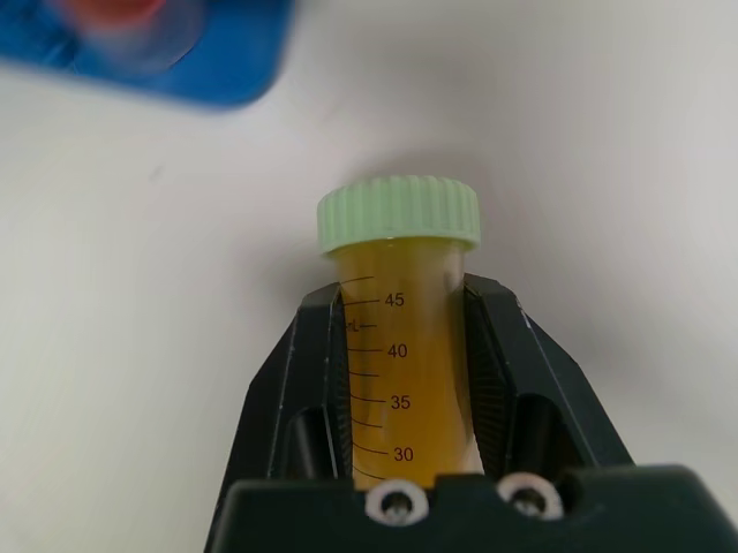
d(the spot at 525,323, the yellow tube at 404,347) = 2 centimetres
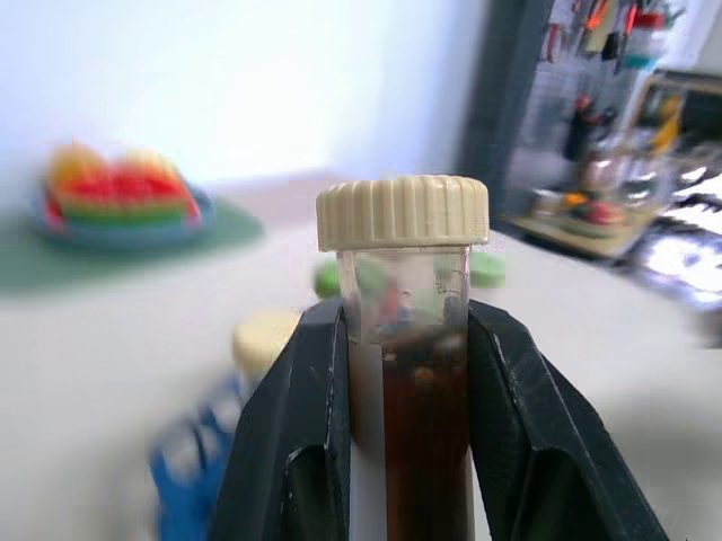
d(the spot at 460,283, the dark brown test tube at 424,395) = 2 centimetres
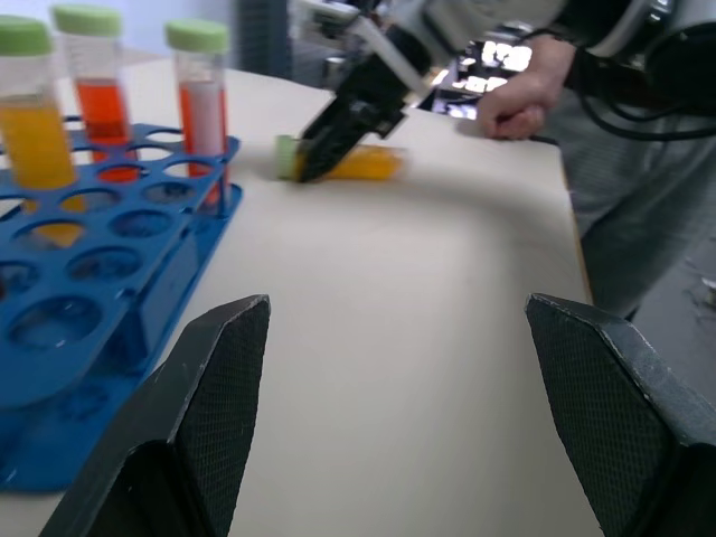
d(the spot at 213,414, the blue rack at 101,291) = 12 centimetres
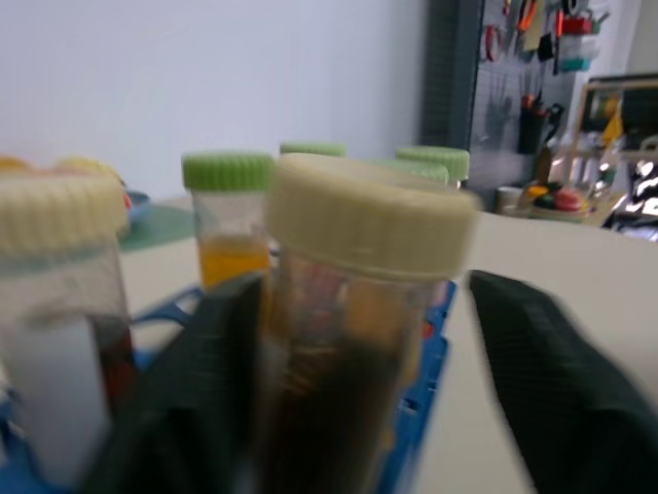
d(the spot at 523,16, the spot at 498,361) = 132 centimetres
